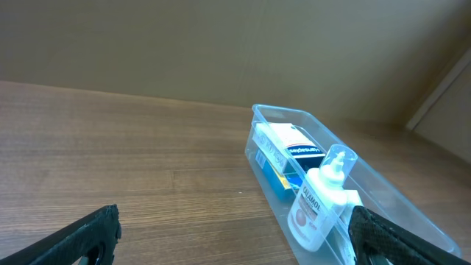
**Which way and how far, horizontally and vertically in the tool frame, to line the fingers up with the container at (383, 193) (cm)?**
Right 19.8 cm and down 14.0 cm.

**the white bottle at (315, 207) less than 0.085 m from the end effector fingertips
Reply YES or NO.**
NO.

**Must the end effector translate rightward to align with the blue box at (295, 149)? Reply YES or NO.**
YES.

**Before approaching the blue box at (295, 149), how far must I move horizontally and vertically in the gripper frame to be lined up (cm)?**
Right 9.4 cm and down 11.8 cm.

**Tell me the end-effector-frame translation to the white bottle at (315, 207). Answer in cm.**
Right 9.1 cm, down 12.4 cm and forward 13.6 cm.

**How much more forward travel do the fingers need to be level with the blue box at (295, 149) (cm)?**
Approx. 25.8 cm.

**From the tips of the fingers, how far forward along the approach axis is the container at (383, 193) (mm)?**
Approx. 180 mm.

